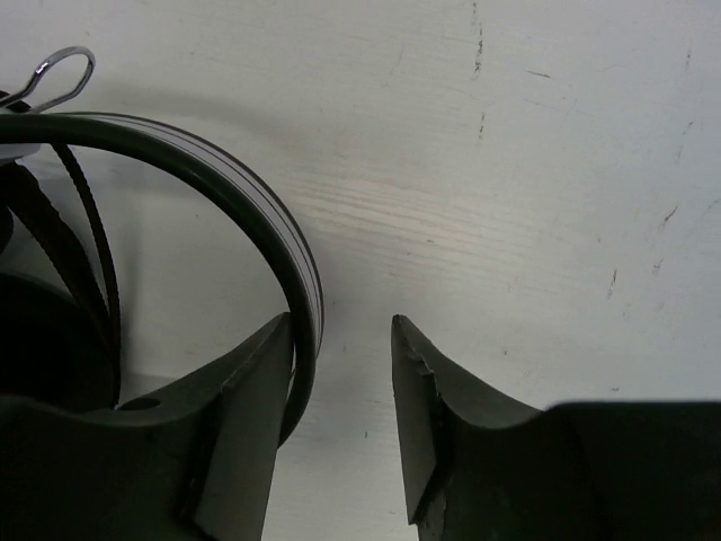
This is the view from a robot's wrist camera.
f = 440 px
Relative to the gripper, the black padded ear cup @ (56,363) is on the left.
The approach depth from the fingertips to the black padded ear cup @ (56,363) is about 2.1 centimetres.
